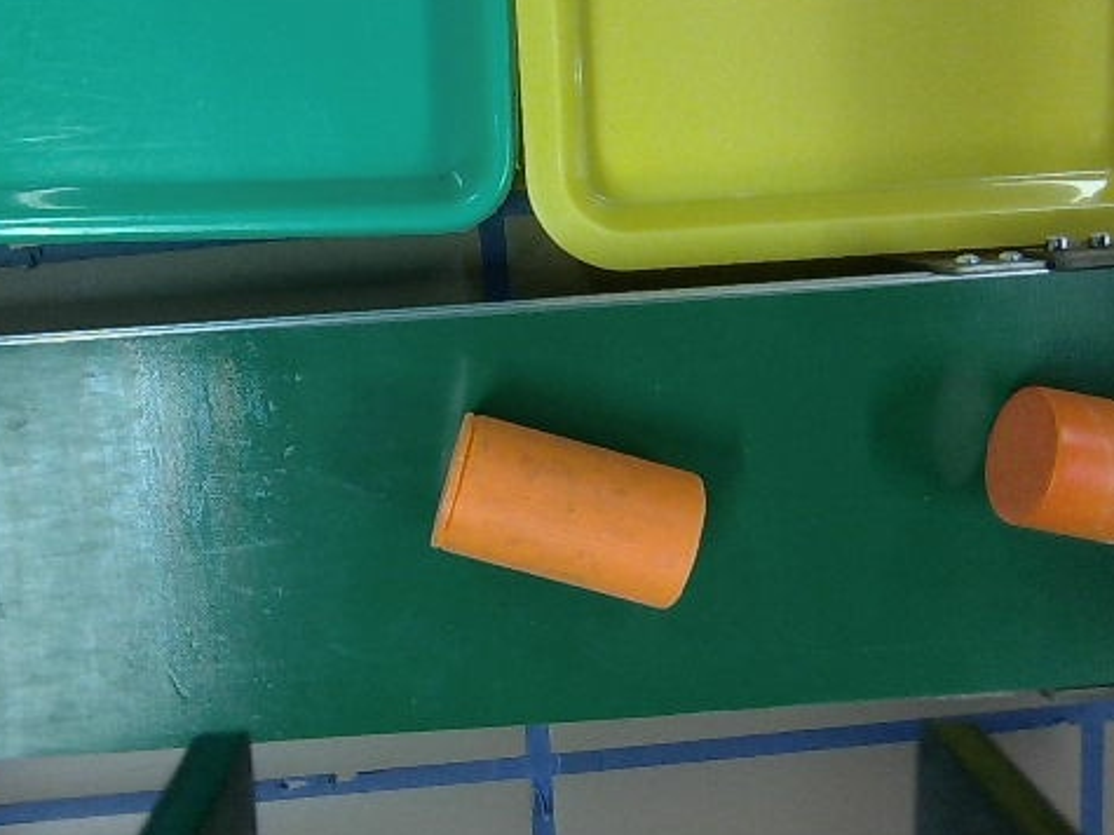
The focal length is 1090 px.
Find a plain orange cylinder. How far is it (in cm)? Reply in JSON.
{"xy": [557, 510], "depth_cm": 34.9}
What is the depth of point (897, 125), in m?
0.423
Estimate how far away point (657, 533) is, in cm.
35.0
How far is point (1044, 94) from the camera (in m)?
0.421
